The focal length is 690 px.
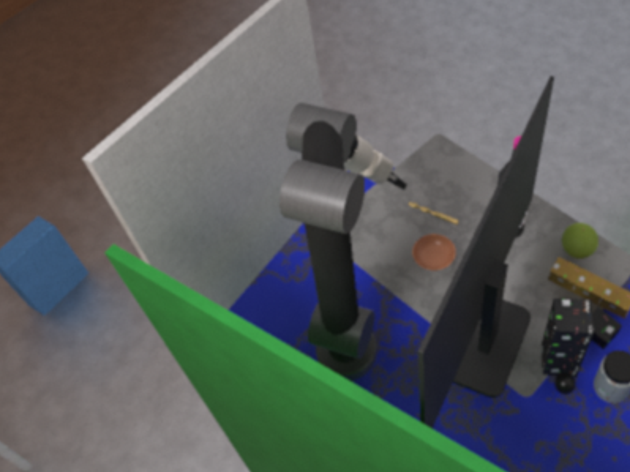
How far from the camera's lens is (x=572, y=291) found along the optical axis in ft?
4.88

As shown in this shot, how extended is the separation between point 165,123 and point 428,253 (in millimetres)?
648

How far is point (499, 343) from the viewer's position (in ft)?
4.72

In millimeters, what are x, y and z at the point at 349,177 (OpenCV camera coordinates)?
(53, -88, 1050)

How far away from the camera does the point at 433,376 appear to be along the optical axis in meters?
1.05

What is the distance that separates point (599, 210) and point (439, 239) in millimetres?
1425

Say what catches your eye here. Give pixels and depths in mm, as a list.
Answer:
- monitor (483, 289): 1243 mm
- box (603, 329): 1393 mm

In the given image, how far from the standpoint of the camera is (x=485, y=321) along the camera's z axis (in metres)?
1.32

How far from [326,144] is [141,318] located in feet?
5.73

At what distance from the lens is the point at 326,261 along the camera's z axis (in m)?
1.17

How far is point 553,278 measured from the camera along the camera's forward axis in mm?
1499

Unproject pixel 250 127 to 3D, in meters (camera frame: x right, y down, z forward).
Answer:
(-0.140, -0.241, 1.558)

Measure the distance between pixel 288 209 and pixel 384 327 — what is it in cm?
53.2

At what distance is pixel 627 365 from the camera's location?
127.4 centimetres

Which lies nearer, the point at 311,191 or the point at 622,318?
the point at 311,191

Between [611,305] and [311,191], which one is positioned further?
[611,305]

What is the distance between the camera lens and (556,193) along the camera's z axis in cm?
280.2
